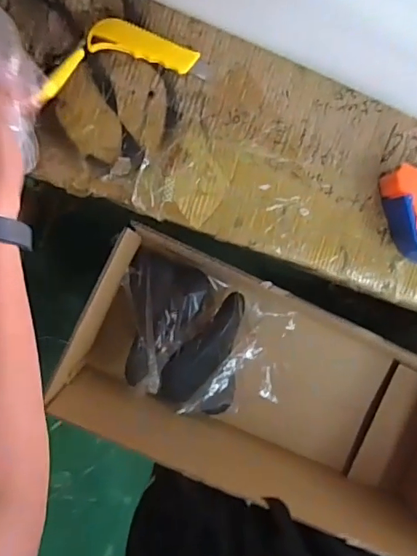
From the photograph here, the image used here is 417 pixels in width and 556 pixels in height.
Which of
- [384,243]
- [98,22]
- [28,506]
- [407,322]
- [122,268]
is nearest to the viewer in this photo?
[28,506]

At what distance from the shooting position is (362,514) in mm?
983

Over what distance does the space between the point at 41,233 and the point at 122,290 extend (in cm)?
49.5

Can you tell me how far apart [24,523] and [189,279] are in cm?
65.0

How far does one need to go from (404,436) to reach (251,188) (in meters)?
0.742

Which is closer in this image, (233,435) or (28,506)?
(28,506)

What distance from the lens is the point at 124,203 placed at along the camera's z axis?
2.062 feet

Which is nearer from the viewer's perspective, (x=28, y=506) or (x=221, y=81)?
(x=28, y=506)

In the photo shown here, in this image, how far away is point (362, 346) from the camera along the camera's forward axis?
1049mm

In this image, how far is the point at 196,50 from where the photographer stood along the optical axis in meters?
0.617

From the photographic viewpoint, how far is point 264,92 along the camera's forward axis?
634 millimetres

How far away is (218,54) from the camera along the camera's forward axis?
2.070 feet

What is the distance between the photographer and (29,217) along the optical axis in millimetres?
1320

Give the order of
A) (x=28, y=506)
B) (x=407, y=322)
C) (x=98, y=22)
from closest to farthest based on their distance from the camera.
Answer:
(x=28, y=506), (x=98, y=22), (x=407, y=322)

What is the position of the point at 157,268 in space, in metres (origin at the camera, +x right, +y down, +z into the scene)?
(-0.097, -0.017, 0.951)

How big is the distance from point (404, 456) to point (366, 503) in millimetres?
137

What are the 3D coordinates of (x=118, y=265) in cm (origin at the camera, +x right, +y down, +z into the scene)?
(-17.6, -2.3, 96.6)

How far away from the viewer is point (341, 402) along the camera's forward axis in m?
1.064

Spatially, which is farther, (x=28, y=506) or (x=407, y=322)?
(x=407, y=322)

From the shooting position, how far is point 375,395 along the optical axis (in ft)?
3.424

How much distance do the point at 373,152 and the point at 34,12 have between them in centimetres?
45.9

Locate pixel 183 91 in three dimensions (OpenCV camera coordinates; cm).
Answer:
(-3.0, -23.8, 63.1)

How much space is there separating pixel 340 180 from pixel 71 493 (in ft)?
3.888
